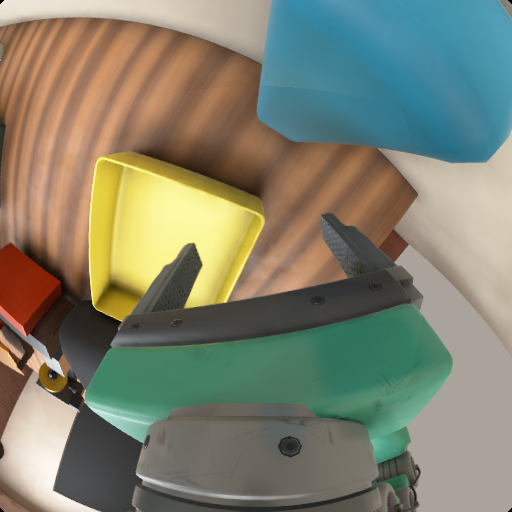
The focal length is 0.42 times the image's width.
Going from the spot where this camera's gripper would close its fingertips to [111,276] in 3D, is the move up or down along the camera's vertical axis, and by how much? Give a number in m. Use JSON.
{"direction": "down", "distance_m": 0.046}

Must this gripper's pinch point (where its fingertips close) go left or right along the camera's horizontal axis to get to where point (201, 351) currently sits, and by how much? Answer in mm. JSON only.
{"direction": "left", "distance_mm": 18}

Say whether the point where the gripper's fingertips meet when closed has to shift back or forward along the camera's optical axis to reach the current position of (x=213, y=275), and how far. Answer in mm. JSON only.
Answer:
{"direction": "forward", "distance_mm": 106}

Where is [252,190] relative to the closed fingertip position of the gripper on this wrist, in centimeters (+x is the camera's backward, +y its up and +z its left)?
(-5.2, 6.1, 0.6)

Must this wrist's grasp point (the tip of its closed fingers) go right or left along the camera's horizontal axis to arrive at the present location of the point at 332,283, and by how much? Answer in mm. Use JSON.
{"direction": "right", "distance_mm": 25}

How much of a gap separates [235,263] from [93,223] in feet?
0.58

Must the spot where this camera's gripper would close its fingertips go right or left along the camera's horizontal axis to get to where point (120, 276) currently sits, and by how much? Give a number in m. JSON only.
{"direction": "left", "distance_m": 0.214}

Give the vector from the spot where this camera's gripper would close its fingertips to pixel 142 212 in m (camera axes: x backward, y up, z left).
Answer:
(-0.058, 0.041, 0.145)

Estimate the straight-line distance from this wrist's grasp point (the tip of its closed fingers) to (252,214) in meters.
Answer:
0.07

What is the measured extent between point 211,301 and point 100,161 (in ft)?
0.79

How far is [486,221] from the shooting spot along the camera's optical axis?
0.11 meters

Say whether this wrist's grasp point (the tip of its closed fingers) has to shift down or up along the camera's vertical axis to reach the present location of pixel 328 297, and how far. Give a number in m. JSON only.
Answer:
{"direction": "down", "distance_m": 0.027}

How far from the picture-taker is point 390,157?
0.669 ft

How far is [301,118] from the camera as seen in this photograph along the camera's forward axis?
8.8 centimetres

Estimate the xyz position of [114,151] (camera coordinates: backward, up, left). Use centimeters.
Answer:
(-20.4, 12.8, 17.3)

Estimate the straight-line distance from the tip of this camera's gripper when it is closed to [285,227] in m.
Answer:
0.09

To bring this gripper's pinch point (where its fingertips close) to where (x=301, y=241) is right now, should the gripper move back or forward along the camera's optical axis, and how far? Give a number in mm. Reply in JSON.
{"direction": "forward", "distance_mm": 85}

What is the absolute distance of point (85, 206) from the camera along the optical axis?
0.24 metres

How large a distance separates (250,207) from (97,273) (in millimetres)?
227

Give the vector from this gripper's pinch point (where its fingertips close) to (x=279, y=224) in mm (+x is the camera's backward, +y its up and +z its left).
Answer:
(-74, 25, -26)
